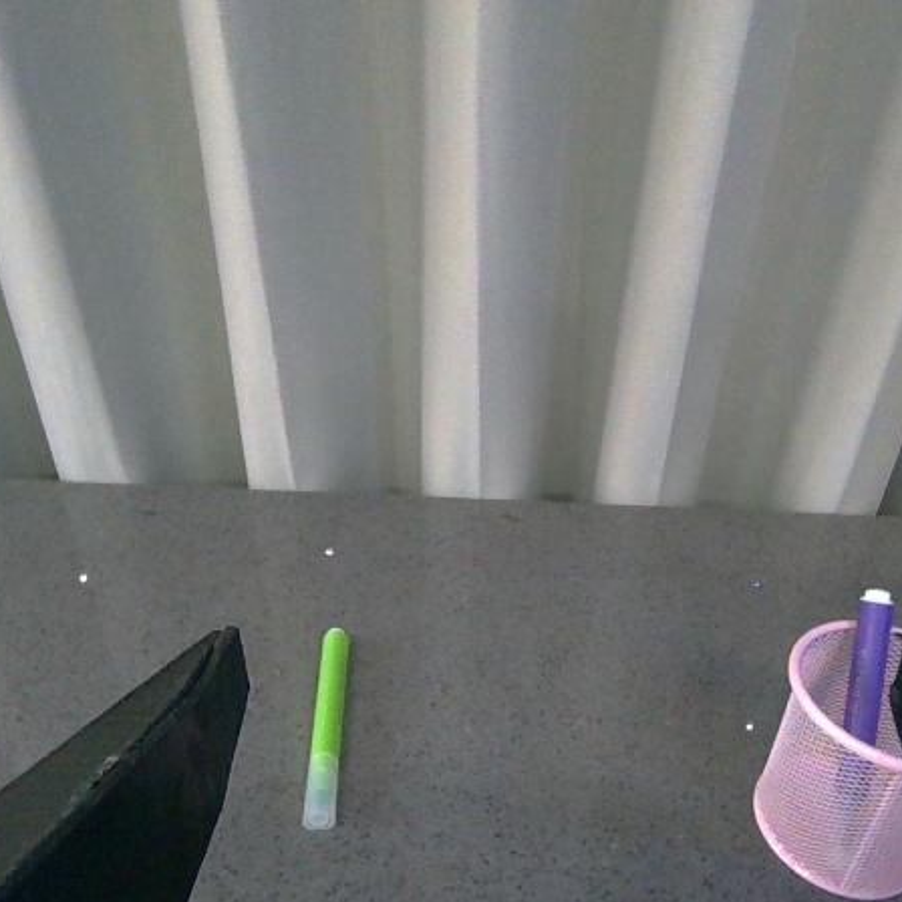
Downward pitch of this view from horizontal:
28 deg
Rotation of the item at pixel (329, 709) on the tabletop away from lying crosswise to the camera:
88 deg
